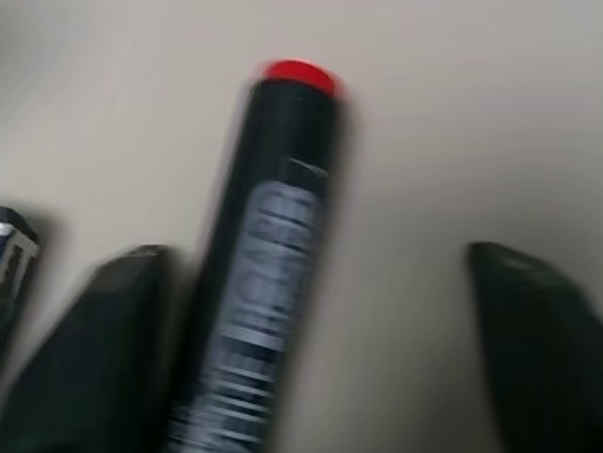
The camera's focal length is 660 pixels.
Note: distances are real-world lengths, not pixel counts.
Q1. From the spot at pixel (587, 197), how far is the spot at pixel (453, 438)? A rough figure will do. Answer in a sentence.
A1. I get 50 millimeters.

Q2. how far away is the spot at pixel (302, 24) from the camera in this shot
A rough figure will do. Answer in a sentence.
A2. The spot at pixel (302, 24) sits about 131 millimeters away.

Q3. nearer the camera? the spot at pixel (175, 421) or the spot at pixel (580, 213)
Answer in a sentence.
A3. It's the spot at pixel (175, 421).

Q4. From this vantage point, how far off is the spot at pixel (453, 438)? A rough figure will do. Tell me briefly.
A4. Somewhere near 111 millimeters.

